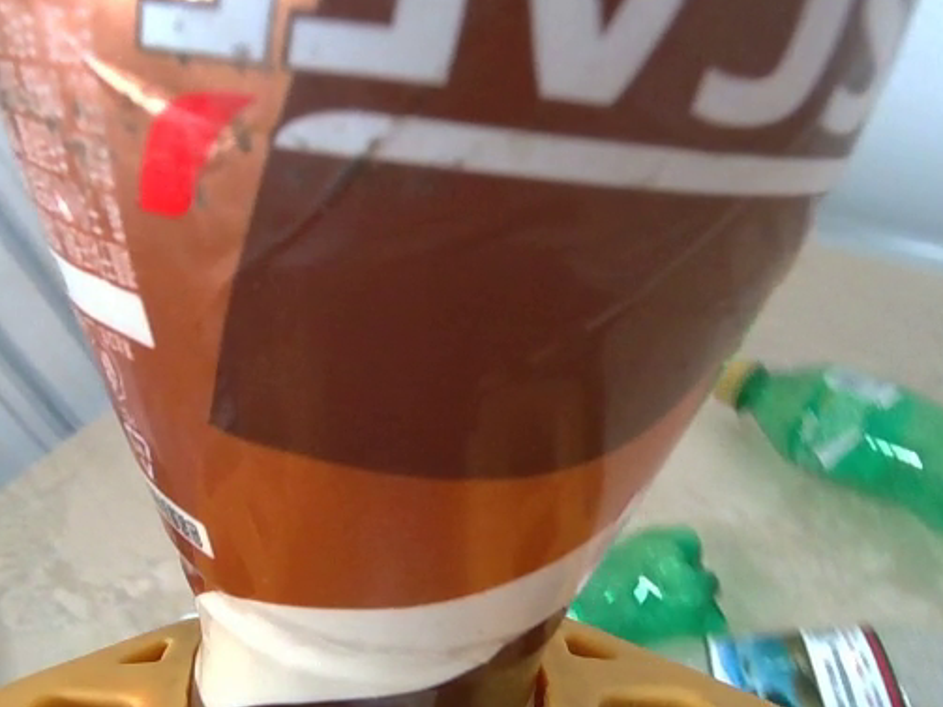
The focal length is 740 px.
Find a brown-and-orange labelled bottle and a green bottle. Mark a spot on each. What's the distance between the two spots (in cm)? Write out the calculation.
Brown-and-orange labelled bottle: at (424, 224), depth ≈ 4.2 cm
Green bottle: at (861, 430), depth ≈ 37.9 cm
Gap across the image ≈ 25.6 cm
Depth gap = 37.9 − 4.2 = 33.7 cm
Total distance = √(gap across the image² + depth gap²) = √(25.6² + 33.7²) = 42.3 cm
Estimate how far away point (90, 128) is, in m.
0.044
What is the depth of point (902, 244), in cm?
54.2
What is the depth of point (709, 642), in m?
0.328
